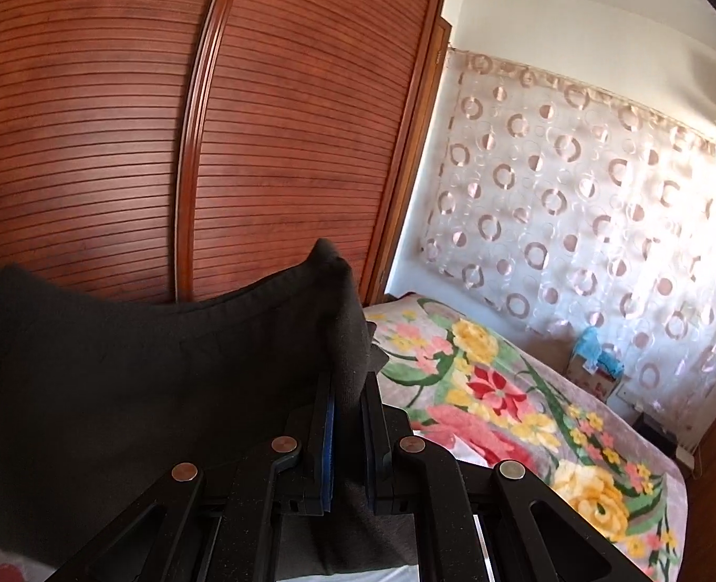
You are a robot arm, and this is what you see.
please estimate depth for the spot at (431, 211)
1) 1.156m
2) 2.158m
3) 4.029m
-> 2
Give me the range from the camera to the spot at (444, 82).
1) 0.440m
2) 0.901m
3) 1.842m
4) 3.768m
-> 3
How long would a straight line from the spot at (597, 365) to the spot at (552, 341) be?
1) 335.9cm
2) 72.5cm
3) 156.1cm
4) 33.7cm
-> 4
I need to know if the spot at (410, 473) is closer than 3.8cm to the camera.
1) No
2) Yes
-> 1
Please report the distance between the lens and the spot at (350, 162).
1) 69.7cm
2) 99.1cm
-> 2
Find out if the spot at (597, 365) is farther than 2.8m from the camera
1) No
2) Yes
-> 1
